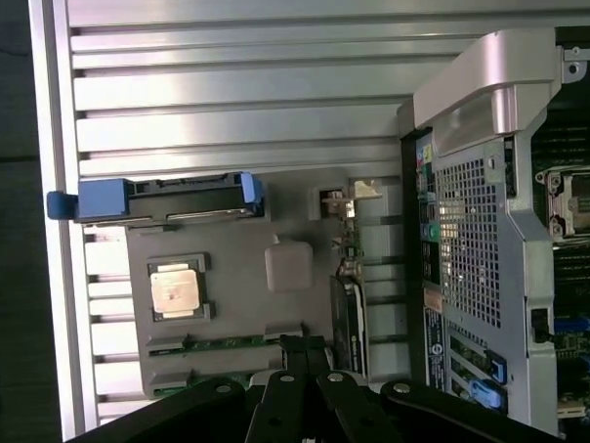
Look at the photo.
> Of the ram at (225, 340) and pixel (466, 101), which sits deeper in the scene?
The ram at (225, 340)
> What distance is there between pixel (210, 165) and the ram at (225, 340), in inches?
~6.7 inches
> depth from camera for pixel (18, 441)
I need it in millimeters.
~1196 millimeters
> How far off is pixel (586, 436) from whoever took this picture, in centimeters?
~36.6 centimeters
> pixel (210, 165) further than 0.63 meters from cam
No
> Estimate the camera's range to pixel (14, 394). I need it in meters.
~1.195 meters
